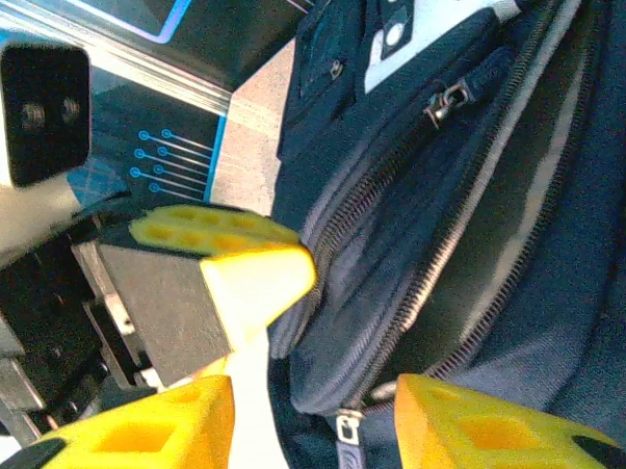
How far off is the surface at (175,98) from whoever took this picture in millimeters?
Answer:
The scene depth at the surface at (175,98) is 806 millimetres.
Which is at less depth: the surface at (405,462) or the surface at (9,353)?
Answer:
Depth-wise, of the surface at (405,462) and the surface at (9,353), the nearer is the surface at (405,462).
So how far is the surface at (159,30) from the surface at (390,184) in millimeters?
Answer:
The surface at (390,184) lies at a distance from the surface at (159,30) of about 691 millimetres.
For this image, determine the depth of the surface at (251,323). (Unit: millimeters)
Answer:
The surface at (251,323) is at a depth of 135 millimetres.
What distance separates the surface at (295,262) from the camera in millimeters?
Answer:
The surface at (295,262) has a depth from the camera of 140 millimetres.
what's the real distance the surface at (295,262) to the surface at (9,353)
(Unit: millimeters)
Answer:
A string stretched from the surface at (295,262) to the surface at (9,353) would measure 90 millimetres.
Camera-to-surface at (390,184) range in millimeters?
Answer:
Along the camera's viewing axis, the surface at (390,184) is 147 millimetres out.
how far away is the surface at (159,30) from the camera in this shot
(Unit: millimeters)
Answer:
In this image, the depth of the surface at (159,30) is roughly 686 millimetres.
